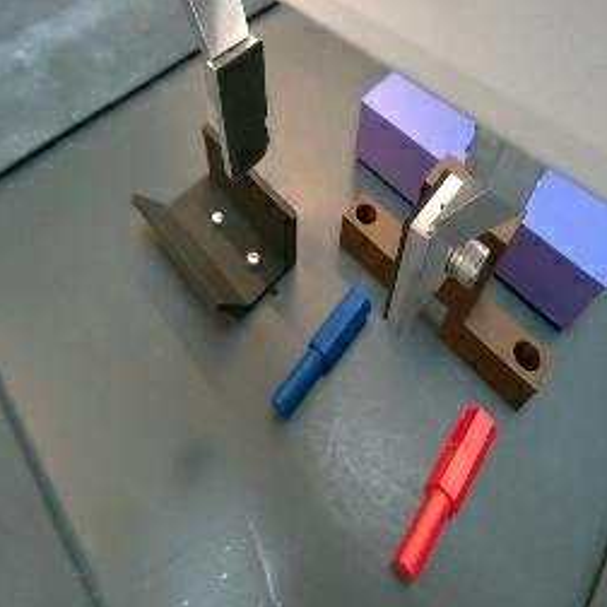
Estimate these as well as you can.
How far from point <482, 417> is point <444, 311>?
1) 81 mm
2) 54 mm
1) 81 mm
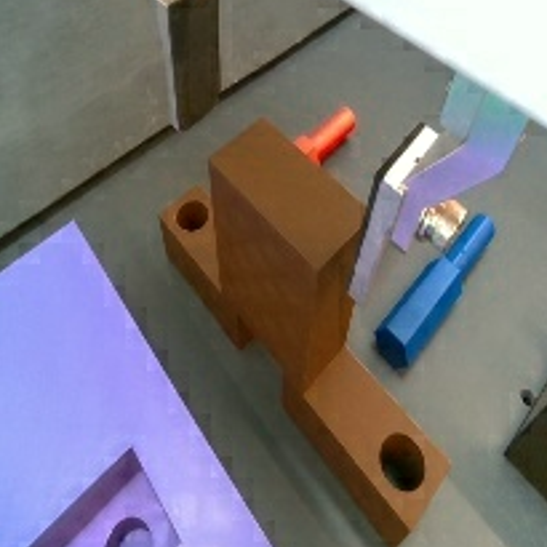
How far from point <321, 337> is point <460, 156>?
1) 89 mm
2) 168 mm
1) 89 mm
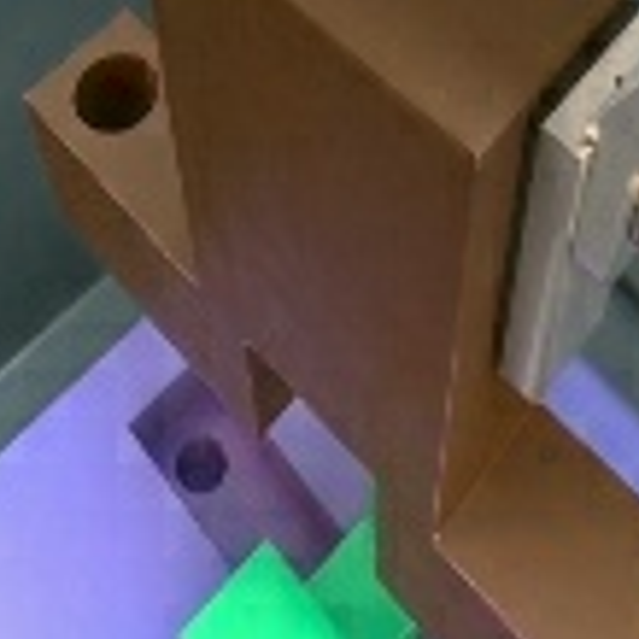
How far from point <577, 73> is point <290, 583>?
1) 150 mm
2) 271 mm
1) 150 mm
